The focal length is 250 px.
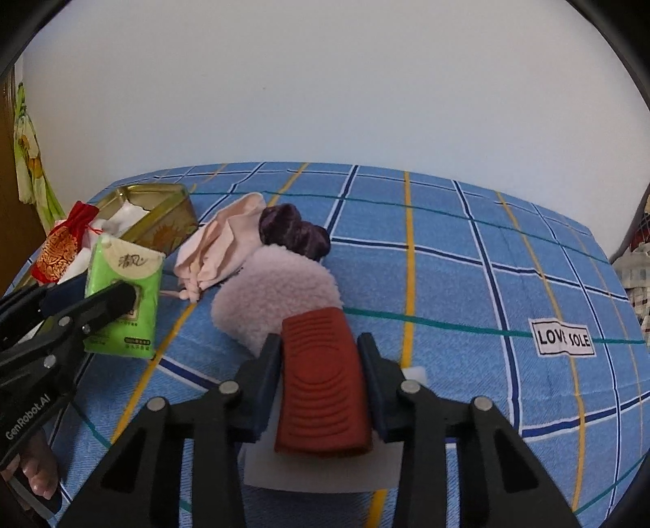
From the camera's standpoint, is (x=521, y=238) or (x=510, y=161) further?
(x=510, y=161)

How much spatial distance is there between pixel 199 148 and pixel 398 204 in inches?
16.77

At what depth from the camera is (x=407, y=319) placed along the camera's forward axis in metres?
0.17

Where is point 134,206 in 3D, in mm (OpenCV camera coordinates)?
(-302, -120, 318)

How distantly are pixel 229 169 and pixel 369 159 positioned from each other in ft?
0.83

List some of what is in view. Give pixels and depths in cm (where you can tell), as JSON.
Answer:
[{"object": "pale pink cloth", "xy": [221, 243]}, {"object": "dark purple scrunchie", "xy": [293, 233]}, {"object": "fluffy pink pouch", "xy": [276, 293]}, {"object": "white sheet", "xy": [320, 471], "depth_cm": 8.6}]

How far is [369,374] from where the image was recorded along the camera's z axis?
0.10 m

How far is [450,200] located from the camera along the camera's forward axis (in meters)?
0.29

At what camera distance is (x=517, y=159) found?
0.29 m

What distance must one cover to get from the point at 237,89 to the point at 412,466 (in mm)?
510

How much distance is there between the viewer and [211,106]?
36.5 centimetres

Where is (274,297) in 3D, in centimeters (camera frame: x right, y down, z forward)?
(-2.4, 1.0, 13.2)

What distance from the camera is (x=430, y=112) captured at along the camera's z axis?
298mm

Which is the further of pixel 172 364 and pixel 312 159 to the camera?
pixel 312 159

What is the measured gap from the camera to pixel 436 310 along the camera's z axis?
0.17 meters

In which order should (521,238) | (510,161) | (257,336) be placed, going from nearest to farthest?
1. (257,336)
2. (521,238)
3. (510,161)

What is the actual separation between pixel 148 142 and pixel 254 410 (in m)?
0.66

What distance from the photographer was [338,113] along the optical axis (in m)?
0.34
